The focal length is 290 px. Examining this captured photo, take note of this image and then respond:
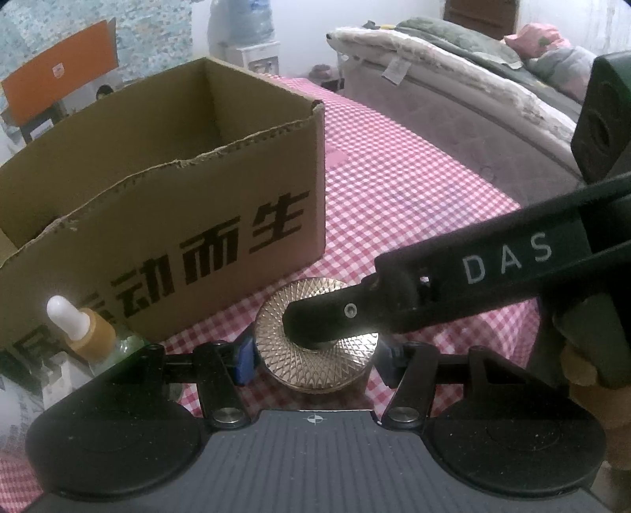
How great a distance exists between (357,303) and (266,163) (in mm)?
75

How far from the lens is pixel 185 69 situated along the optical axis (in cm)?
23.2

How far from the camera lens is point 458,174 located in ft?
0.895

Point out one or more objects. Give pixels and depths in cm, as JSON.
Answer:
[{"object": "gold faceted lid", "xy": [317, 354], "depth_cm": 11.5}, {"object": "open cardboard box", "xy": [158, 205], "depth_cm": 10.7}, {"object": "white bulb", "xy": [79, 328], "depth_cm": 8.5}, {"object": "bed", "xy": [454, 79], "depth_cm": 44.6}]

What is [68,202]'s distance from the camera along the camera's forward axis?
23.9cm

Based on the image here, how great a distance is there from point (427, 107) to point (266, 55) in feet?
4.350

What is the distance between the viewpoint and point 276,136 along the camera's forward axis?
4.66 inches

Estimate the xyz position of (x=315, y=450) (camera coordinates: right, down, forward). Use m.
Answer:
(-0.001, 0.039, 0.052)

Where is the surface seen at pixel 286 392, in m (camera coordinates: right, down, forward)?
(-0.017, 0.070, 0.147)

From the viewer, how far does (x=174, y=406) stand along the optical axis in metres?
0.061

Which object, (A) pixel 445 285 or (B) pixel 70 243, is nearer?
(A) pixel 445 285

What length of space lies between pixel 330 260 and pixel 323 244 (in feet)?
0.046

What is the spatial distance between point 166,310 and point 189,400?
0.174 ft

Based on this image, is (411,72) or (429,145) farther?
(411,72)

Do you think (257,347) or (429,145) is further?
(429,145)

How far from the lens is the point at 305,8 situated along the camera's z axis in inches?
56.09

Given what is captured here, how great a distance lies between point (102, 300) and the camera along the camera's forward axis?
0.117 m

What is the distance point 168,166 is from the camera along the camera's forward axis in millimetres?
98
